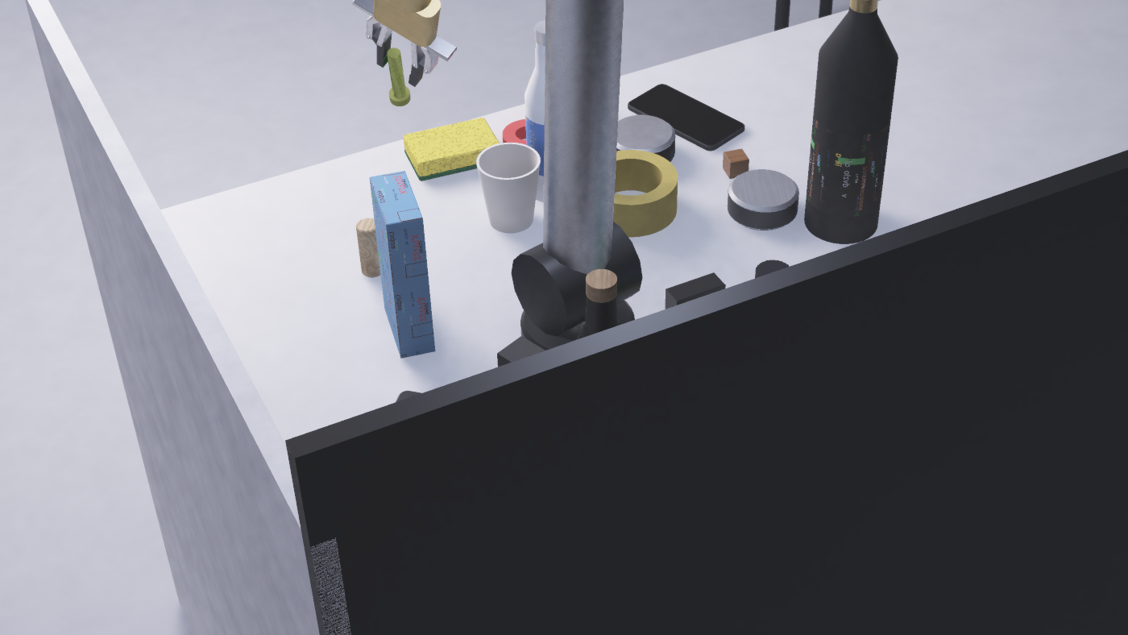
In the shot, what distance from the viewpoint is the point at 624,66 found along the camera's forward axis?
11.947 feet

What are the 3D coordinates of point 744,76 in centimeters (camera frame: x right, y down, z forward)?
(24.3, -32.5, 230.8)

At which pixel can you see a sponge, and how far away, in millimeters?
(448, 148), 2146 millimeters

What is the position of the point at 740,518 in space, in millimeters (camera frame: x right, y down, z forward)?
(152, 173, 1467)

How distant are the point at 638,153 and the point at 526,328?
0.34 m

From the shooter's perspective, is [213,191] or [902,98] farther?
[213,191]

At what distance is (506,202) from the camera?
2018 mm

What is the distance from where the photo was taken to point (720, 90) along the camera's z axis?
2.28 m

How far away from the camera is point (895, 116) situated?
2229mm

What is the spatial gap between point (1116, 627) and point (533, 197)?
2.713ft

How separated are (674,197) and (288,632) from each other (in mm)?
784

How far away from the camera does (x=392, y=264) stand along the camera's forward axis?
1.80 meters

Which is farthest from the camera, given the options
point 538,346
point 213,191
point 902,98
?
point 213,191

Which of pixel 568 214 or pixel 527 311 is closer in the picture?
pixel 568 214

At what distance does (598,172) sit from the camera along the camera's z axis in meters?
1.70

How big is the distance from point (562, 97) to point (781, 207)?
1.551ft

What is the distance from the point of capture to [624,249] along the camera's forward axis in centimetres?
181.6

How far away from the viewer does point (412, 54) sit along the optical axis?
190.3cm
